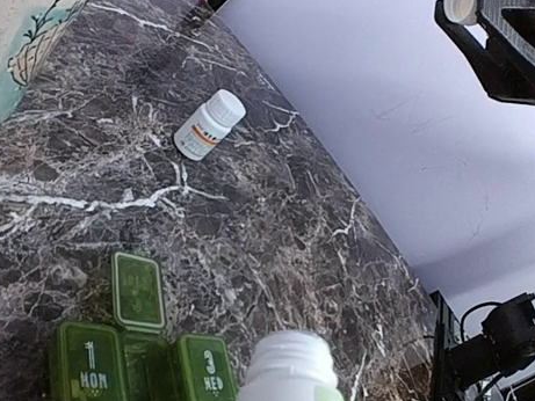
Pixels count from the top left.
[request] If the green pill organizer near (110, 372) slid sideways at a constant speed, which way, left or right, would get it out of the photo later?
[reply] Right.
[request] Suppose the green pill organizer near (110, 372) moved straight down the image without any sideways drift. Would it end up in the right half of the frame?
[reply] No.
